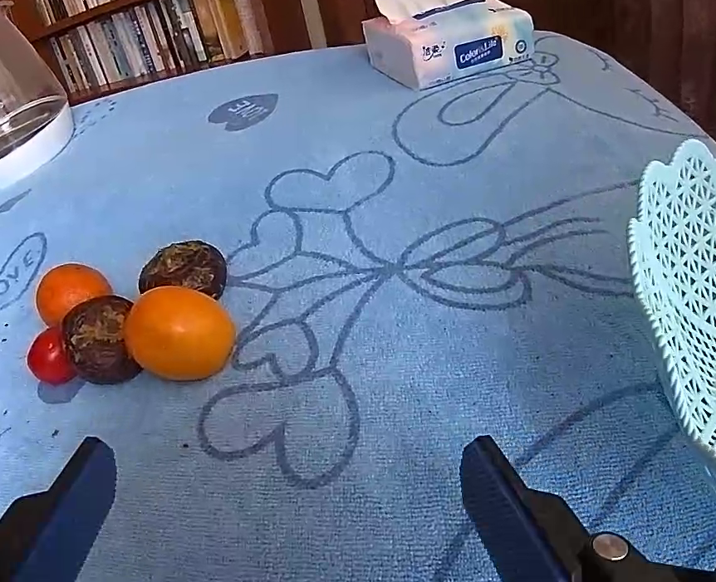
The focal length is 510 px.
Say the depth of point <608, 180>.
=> 263 mm
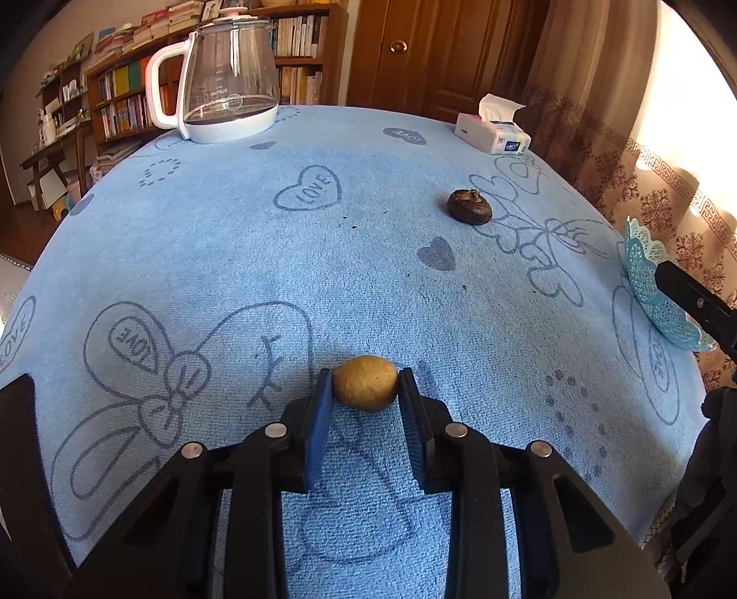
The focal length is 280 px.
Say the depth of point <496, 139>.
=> 377 mm
